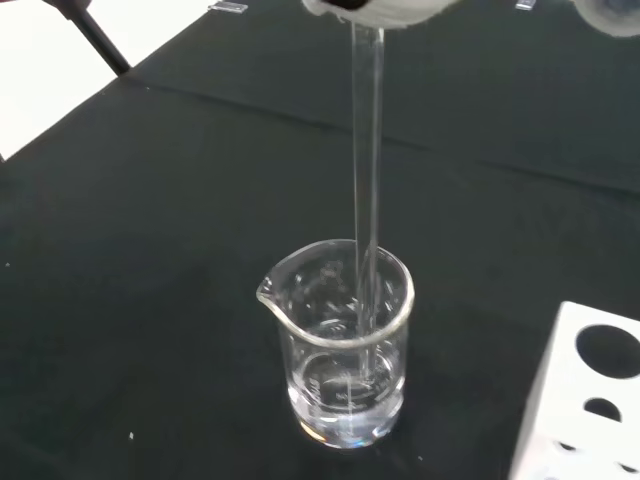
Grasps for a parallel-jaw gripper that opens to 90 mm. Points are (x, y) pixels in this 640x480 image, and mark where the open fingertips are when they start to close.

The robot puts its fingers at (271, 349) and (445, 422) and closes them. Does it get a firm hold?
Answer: No

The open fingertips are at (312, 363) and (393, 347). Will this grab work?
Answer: No

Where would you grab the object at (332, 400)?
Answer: [[245, 329], [425, 323]]

